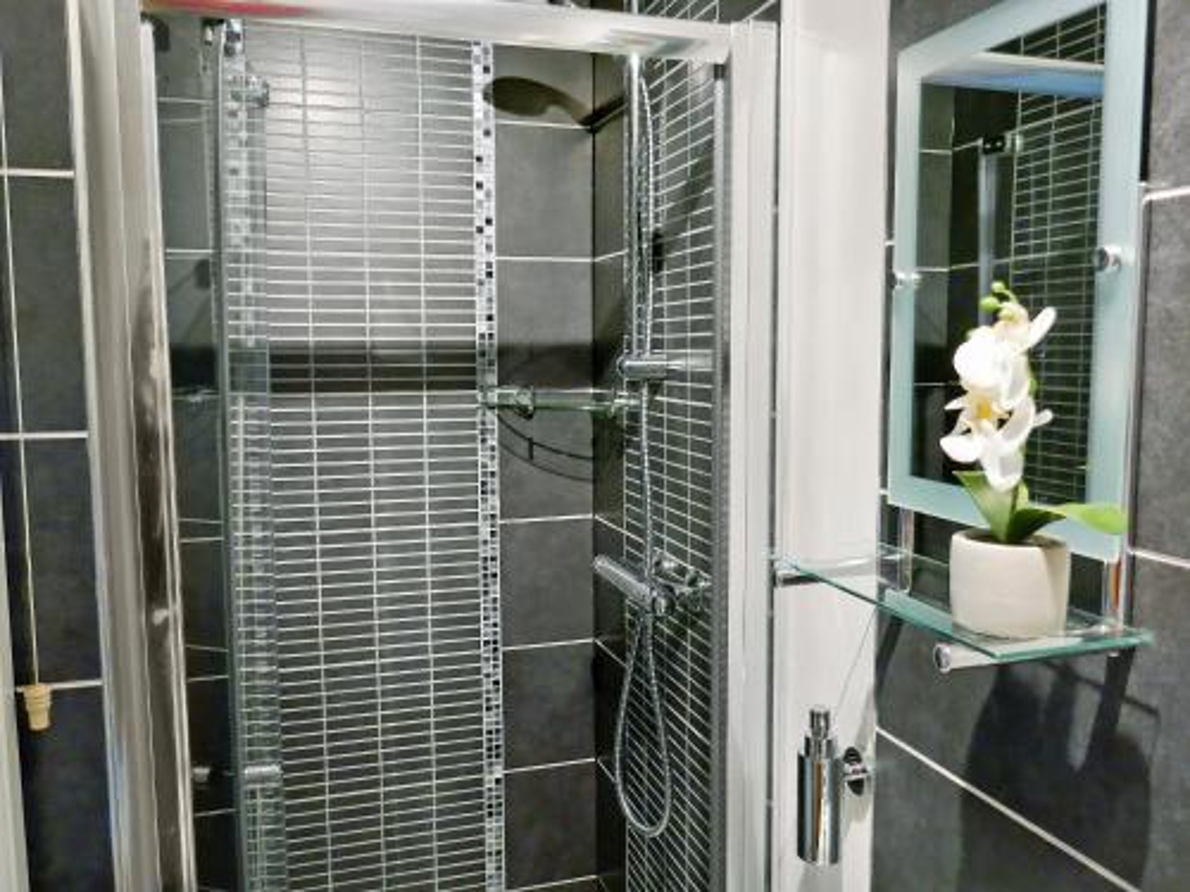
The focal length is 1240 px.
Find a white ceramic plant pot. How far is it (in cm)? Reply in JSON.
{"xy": [1010, 586], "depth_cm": 96.6}
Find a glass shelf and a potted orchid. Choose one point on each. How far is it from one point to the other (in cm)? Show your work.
Glass shelf: at (931, 605), depth ≈ 107.1 cm
Potted orchid: at (996, 441), depth ≈ 97.7 cm
Gap in the image plane ≈ 14.3 cm
Depth gap = 107.1 - 97.7 = 9.4 cm
Total distance = sqrt(gap in the image plane^2 + depth gap^2) = sqrt(14.3^2 + 9.4^2) = 17.1 cm
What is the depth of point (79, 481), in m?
1.259
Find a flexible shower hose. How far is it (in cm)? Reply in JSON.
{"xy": [648, 617], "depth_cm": 174.1}
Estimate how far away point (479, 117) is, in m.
1.942
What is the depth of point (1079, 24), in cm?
98.9
